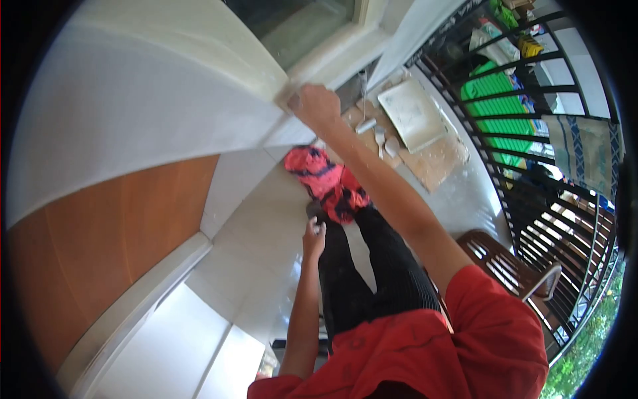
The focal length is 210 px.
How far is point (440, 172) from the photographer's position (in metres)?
1.031

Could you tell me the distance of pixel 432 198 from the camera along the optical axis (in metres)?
1.115

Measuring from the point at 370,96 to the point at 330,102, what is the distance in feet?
2.515

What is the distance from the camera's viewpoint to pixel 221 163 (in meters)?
1.088

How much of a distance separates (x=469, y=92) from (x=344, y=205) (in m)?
1.024

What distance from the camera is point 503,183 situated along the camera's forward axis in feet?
3.378

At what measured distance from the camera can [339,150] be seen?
310mm

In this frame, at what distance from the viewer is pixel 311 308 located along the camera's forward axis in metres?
0.428

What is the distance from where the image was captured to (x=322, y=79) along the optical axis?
36.3cm

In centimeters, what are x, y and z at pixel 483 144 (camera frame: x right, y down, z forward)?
(101.0, -40.1, 91.1)

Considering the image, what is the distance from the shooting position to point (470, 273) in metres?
0.191

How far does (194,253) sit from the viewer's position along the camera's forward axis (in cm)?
114.1

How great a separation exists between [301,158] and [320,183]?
0.166 m

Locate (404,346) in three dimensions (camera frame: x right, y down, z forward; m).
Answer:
(0.105, 0.170, 0.196)

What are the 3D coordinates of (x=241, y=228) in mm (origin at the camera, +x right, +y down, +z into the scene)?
(-508, 121, 1263)

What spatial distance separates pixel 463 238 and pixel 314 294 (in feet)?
4.059

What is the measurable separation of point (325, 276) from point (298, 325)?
14.32 inches

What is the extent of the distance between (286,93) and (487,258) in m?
1.262
